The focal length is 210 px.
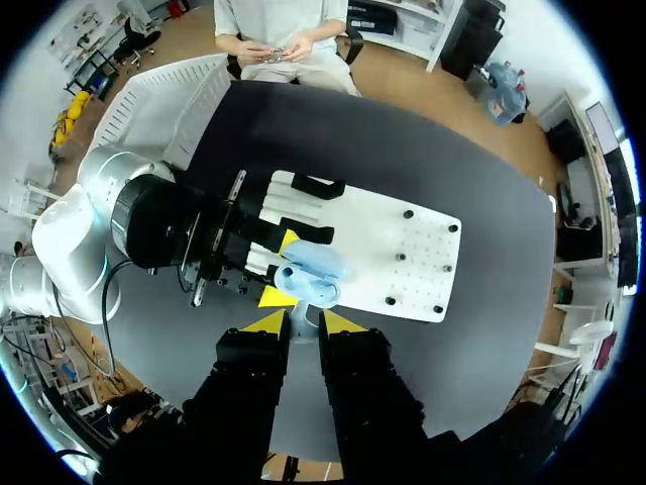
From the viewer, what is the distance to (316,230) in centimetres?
26.0

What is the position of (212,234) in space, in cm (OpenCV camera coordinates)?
(-8.6, -0.1, 17.2)

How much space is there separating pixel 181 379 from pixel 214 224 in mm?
317

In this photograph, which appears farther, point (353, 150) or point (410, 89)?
point (410, 89)

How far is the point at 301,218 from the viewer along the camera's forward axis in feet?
0.932

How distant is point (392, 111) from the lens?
31.3 centimetres

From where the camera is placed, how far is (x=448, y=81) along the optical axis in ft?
3.804

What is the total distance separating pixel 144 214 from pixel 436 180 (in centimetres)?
36.6

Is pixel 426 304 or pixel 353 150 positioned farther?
pixel 353 150

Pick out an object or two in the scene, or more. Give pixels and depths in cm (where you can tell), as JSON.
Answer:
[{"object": "small pale earbud", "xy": [300, 322]}, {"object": "open case", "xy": [314, 268], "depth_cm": 14.3}]

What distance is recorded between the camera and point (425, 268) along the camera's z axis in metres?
0.269

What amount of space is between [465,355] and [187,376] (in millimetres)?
479

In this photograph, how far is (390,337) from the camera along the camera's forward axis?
26.3cm

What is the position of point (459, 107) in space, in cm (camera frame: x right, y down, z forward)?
(113.8, -98.4, 112.1)

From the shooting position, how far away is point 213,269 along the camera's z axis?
0.168 m

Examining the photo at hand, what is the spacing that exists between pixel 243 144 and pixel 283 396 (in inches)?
15.82

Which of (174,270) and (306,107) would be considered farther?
(306,107)

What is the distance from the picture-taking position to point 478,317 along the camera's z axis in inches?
10.15
